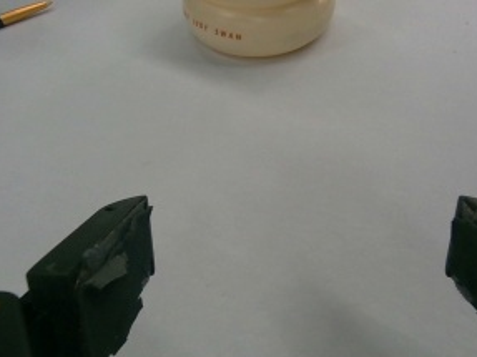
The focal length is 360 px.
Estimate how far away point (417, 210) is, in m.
0.166
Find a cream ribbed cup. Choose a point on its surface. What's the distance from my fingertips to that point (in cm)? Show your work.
Where the fingertips would meet: at (293, 220), depth ~ 11.2 cm
Cream ribbed cup: at (246, 29), depth ~ 21.3 cm
Ahead = object depth - fingertip depth = 21.3 - 11.2 = 10.1 cm
Right of the fingertips ~ -2.0 cm
Down from the fingertips ~ -10.7 cm
Straight-line distance = sqrt(ahead**2 + right**2 + down**2) = sqrt(10.1**2 + (-2.0)**2 + (-10.7)**2) = 14.8 cm
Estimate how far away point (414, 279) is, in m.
0.147
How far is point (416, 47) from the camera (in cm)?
23.9
